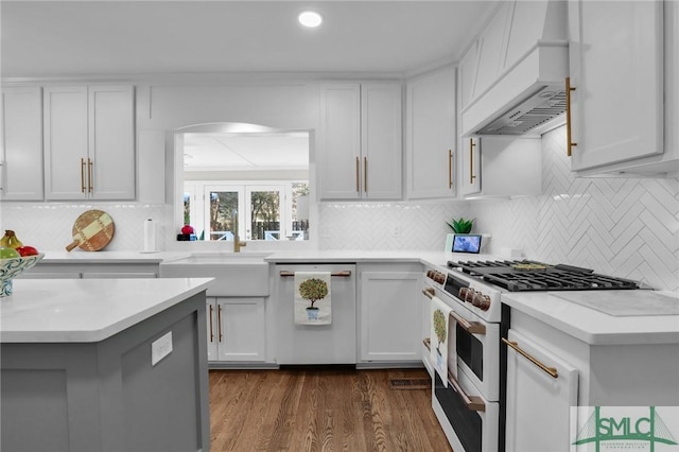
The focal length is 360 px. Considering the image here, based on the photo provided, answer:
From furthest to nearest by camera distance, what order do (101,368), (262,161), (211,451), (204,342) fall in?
(262,161)
(211,451)
(204,342)
(101,368)

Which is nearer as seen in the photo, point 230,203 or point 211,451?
point 211,451

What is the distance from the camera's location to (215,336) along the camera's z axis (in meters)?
2.82

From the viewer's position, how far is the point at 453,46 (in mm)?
2656

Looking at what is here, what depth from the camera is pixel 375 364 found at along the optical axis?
287cm

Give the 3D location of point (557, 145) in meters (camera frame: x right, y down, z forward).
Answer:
(1.26, -0.46, 2.12)

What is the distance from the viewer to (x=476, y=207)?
3252 mm

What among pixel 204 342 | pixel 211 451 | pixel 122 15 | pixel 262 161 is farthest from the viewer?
pixel 262 161

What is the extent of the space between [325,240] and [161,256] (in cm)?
139

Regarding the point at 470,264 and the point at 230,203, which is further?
the point at 230,203

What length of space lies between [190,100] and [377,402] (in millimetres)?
2834

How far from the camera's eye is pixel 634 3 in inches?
44.1

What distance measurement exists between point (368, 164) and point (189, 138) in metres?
2.06

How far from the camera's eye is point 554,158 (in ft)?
7.08

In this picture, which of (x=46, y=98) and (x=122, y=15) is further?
(x=46, y=98)

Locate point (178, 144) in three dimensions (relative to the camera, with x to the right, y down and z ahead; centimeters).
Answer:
(-147, -74, 334)

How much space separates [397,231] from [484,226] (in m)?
0.75

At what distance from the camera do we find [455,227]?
323cm

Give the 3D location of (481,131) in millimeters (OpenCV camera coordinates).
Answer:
(830, -556, 2137)

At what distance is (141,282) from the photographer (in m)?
1.55

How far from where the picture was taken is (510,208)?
2.67 meters

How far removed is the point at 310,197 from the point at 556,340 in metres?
2.42

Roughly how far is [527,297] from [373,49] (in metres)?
2.12
